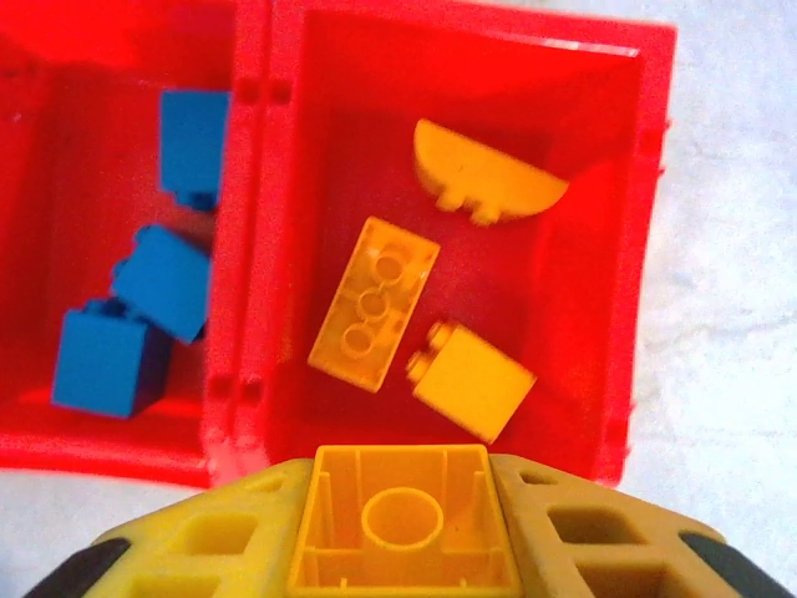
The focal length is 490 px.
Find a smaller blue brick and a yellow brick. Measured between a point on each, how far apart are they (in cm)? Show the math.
Smaller blue brick: at (112, 370), depth ≈ 19.1 cm
Yellow brick: at (463, 379), depth ≈ 19.3 cm
Gap in the image plane ≈ 13.8 cm
Depth gap = 19.3 - 19.1 = 0.2 cm
Straight-line distance = √(gap in the image plane² + depth gap²) = √(13.8² + 0.2²) = 13.8 cm
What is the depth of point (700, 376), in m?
0.230
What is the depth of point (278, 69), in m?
0.142
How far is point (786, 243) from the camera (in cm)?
22.7
